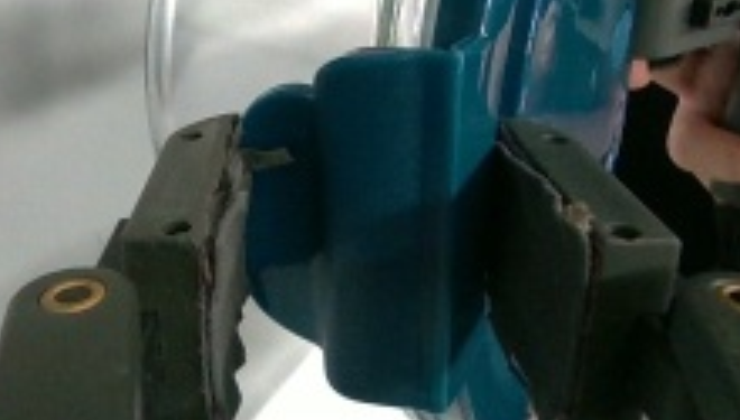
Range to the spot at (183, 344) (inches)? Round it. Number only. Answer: 3
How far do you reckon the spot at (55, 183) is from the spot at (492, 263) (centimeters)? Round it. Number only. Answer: 14
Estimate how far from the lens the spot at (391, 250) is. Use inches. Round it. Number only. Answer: 4
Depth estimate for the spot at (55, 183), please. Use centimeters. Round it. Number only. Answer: 20
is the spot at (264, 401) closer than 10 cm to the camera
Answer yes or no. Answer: no
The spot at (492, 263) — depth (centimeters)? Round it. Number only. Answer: 10
